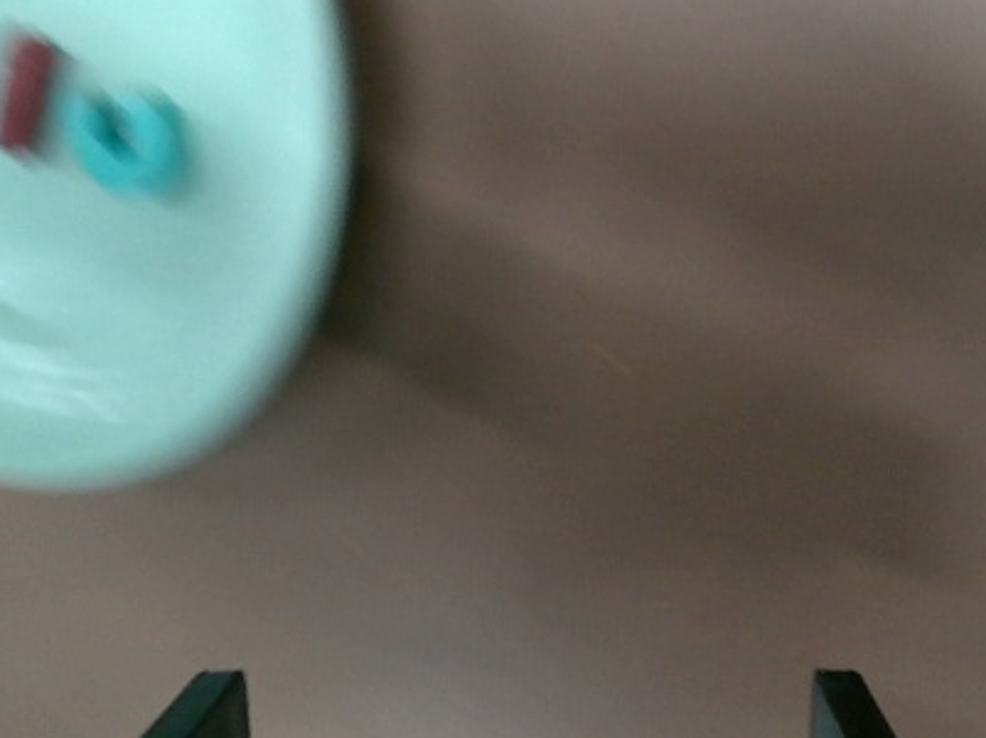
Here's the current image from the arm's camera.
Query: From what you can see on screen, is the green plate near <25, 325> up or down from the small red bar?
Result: Down.
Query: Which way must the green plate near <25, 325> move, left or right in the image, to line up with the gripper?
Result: Right.
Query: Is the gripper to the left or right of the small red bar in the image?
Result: Right.
